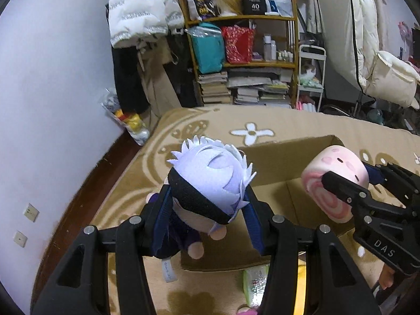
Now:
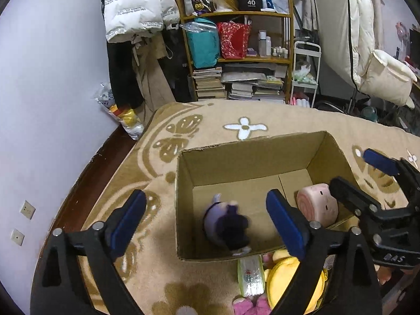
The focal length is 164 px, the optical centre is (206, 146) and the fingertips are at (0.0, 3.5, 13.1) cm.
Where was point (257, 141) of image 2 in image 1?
[264, 147]
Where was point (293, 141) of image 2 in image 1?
[301, 146]
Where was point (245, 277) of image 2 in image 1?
[251, 287]
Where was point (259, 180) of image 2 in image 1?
[267, 187]
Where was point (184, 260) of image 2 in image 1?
[187, 270]
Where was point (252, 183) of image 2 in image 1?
[259, 189]
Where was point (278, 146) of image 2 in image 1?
[285, 152]
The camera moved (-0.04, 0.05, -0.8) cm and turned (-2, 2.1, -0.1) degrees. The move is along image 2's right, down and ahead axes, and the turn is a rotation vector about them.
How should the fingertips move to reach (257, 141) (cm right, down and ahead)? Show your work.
Same point in image 1: (264, 147)
Lens distortion: small
With the camera's turn undone = (264, 147) rotated by (2, -2.1, 0.1) degrees = (257, 141)
Disparity in x = 257 - 257 = 0 px, too small to triangulate
Depth by eye ≈ 22.6 cm
Right of the camera ≈ 7.3 cm
Down from the camera ≈ -0.6 cm
From the fingertips = (right, down, depth) - fingertips = (7.3, -0.6, 22.6) - (0.0, 3.5, 13.1) = (7.3, -4.1, 9.5) cm
Would the fingertips close on that exact spot? no
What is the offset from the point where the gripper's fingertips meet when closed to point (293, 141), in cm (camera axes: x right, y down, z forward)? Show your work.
Same point in image 1: (301, 146)
Lens distortion: too large to triangulate
Depth by eye ≈ 23.1 cm
Right of the camera ≈ 13.7 cm
Down from the camera ≈ -0.7 cm
From the fingertips = (right, down, depth) - fingertips = (13.7, -0.7, 23.1) - (0.0, 3.5, 13.1) = (13.7, -4.2, 10.0) cm
Would the fingertips close on that exact spot? no
